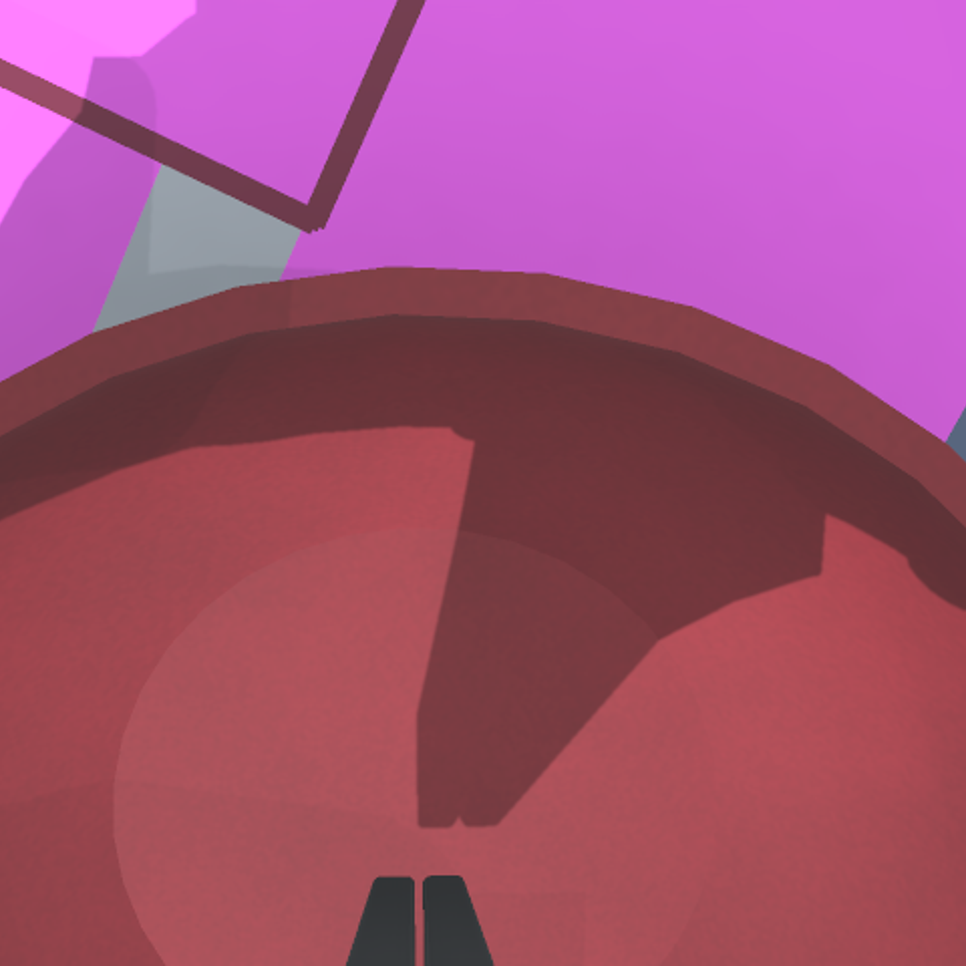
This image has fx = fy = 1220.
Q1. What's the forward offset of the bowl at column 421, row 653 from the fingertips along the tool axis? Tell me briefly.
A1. Approximately 1.3cm.

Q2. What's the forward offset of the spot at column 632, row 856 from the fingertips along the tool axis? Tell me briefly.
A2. Approximately 1.4cm.

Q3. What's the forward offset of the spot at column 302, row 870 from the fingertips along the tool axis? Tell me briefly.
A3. Approximately 1.3cm.

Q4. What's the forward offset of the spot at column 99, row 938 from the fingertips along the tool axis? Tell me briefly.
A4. Approximately 1.0cm.

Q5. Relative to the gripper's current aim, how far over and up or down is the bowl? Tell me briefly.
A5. Translate 0.0cm right and 2.2cm up.

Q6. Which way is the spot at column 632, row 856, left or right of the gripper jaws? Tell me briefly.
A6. Right for the spot at column 632, row 856.

